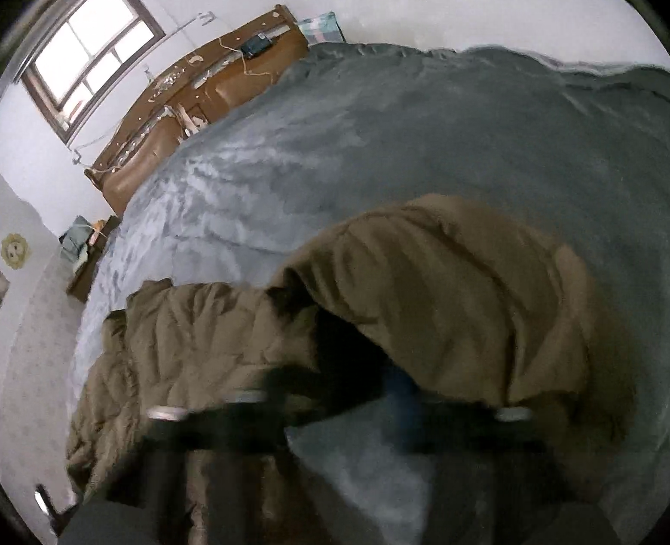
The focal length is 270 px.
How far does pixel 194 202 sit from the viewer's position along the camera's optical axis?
0.674 metres

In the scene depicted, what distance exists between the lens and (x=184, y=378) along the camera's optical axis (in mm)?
229

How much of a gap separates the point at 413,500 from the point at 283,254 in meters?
0.307

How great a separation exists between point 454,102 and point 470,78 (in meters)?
0.144

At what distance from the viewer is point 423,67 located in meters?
0.544

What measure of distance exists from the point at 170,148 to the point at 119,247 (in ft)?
2.620

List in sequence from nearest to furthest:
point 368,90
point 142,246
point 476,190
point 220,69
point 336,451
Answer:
point 336,451, point 476,190, point 368,90, point 142,246, point 220,69

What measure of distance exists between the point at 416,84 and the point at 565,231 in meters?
0.503

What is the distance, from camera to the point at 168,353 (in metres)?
0.249

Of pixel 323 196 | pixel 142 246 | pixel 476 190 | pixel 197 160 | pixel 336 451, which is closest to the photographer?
pixel 336 451

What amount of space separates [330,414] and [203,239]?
43.7cm

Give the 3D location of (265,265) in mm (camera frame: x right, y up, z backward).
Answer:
(-93, 9, -351)

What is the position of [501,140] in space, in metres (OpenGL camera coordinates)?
(0.222, 0.181, -0.279)

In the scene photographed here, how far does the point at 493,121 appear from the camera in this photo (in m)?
0.308

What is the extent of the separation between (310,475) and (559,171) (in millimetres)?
399

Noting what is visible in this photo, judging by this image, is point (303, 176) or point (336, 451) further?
point (303, 176)

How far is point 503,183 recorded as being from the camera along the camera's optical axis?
0.794 ft

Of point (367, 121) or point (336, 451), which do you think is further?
point (367, 121)

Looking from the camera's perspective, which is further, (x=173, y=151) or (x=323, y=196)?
(x=173, y=151)

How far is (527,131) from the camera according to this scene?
10.48 inches

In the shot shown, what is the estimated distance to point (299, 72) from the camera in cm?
111.9

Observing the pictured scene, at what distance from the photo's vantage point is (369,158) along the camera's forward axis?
378mm

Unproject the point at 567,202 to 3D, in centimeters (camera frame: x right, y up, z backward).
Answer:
(23.4, 7.4, -18.9)
